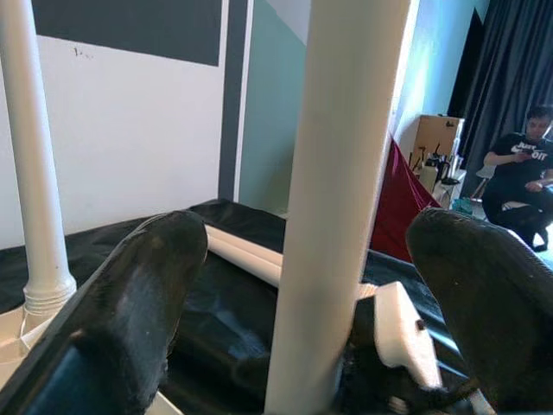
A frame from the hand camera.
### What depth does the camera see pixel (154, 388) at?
About 6.9 centimetres.

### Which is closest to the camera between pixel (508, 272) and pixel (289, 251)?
Pixel (508, 272).

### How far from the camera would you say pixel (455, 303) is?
About 7.9 centimetres.

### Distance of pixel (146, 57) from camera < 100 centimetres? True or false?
True.

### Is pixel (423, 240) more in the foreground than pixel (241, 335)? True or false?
True.

